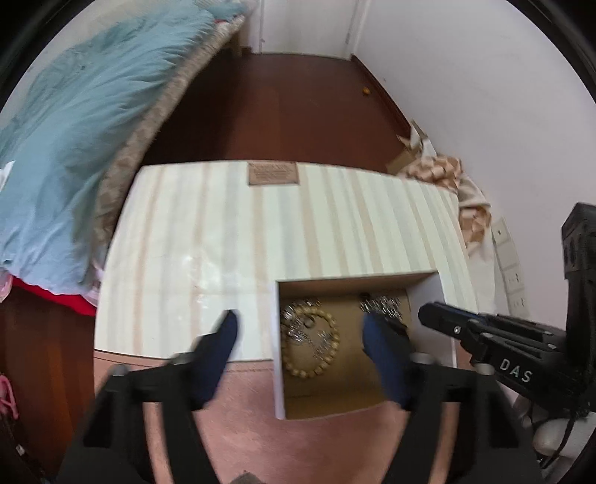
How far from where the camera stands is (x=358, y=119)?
115.2 cm

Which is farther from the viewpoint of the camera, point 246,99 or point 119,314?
point 246,99

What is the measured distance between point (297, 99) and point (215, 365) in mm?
1460

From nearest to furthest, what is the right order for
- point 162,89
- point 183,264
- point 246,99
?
1. point 183,264
2. point 162,89
3. point 246,99

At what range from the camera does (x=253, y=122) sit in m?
1.030

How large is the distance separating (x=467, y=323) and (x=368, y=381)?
0.154 metres

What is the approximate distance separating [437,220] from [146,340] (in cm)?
46.3

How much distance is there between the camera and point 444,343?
19.4cm

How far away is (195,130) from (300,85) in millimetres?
800

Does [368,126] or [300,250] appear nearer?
[300,250]

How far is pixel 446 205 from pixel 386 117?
1.202 m

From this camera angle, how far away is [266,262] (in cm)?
27.3

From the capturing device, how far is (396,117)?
1.191 metres

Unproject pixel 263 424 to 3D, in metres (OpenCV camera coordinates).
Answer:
(-0.040, 0.190, 0.198)

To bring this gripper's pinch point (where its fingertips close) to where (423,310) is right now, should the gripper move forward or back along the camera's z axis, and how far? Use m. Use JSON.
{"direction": "forward", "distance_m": 0.025}

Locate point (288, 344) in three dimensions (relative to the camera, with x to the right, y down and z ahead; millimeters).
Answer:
(-12, 101, 236)

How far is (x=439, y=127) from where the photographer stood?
2.756 feet

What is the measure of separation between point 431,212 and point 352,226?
0.516ft

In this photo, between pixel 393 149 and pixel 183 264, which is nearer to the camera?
pixel 183 264

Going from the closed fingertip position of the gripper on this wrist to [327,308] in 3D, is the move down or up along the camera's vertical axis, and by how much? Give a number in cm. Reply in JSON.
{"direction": "down", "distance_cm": 2.9}

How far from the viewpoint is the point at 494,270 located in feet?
1.990

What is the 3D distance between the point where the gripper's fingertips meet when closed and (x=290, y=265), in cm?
14.6

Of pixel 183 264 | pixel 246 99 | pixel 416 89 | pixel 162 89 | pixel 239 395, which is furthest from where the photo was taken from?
pixel 246 99

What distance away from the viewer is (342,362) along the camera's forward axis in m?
0.235

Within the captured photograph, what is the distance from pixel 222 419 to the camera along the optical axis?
0.637ft

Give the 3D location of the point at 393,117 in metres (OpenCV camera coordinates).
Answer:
(0.617, -0.888, 1.226)

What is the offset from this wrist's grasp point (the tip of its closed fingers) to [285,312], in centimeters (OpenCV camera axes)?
(-1.5, 3.1, 11.6)
